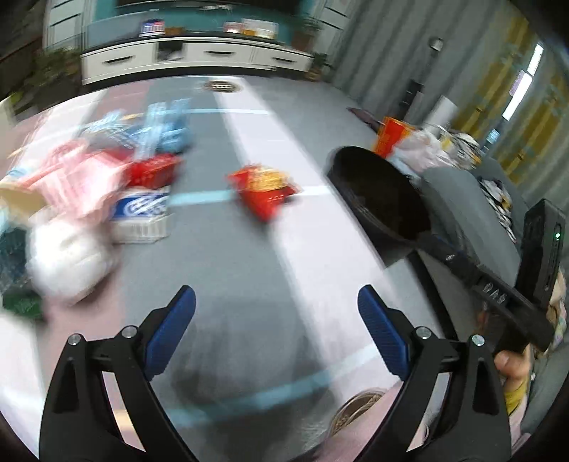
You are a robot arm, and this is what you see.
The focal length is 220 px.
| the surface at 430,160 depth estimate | 78.2 centimeters. |
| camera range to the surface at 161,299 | 16.2 centimeters. |
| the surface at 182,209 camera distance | 21.8 centimeters. |
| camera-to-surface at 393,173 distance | 40.3 centimeters. |
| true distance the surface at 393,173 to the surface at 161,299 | 45.6 centimeters. |
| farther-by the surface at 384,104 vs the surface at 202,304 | 160.9 centimeters. |
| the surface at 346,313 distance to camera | 20.3 centimeters. |
